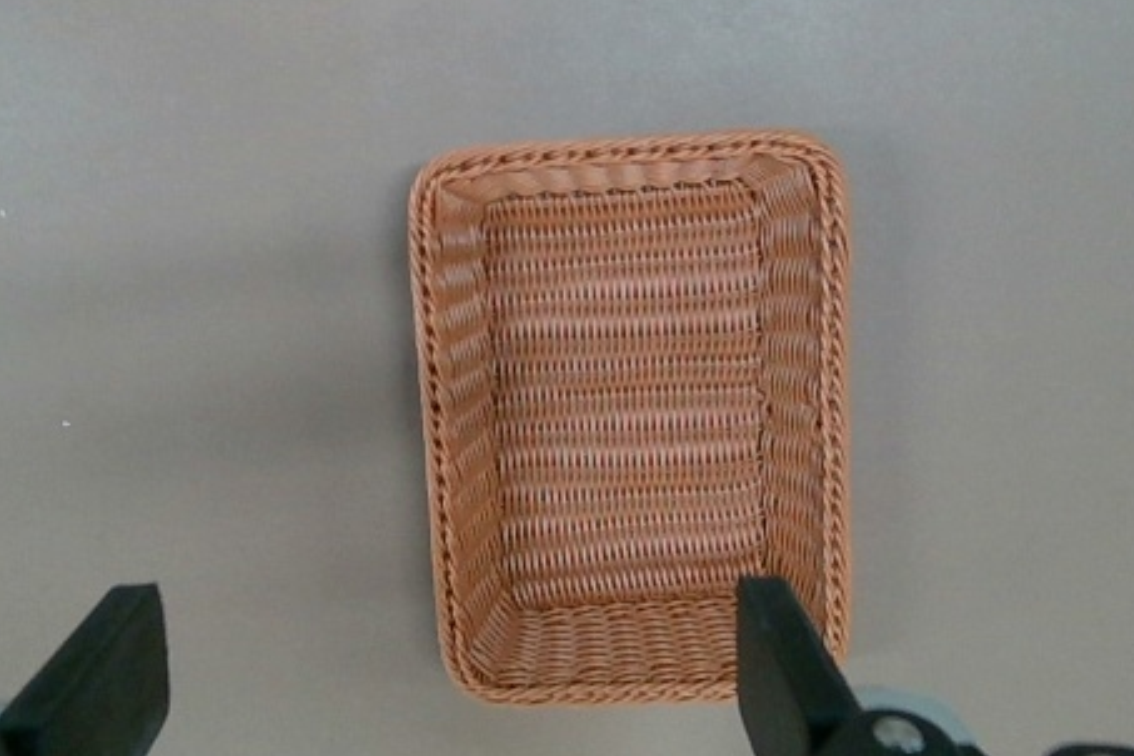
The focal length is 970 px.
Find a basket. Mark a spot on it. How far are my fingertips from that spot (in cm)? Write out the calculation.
Where the fingertips would meet: pixel (453, 597), depth ~ 16.4 cm
Basket: pixel (629, 301), depth ~ 60.8 cm
Ahead = object depth - fingertip depth = 60.8 - 16.4 = 44.4 cm
Right of the fingertips ~ 8.1 cm
Down from the fingertips ~ -2.4 cm
Distance = sqrt(ahead**2 + right**2 + down**2) = sqrt(44.4**2 + 8.1**2 + (-2.4)**2) = 45.2 cm
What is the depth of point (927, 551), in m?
0.623
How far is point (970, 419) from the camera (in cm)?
60.9
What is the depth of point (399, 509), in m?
0.642
